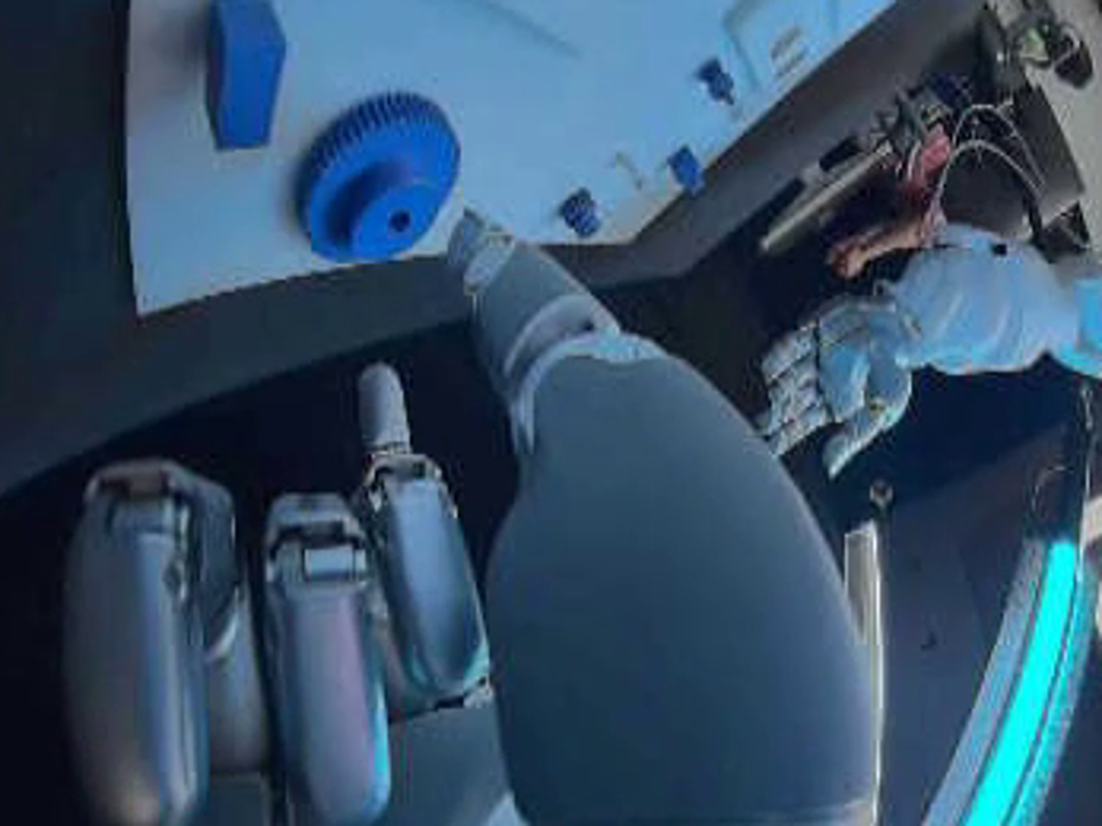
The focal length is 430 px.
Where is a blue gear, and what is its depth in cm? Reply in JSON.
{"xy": [385, 169], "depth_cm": 12.5}
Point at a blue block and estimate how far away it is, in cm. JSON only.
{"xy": [246, 49], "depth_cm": 5.8}
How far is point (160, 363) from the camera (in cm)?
16.0
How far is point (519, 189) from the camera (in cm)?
21.6
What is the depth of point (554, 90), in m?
0.155
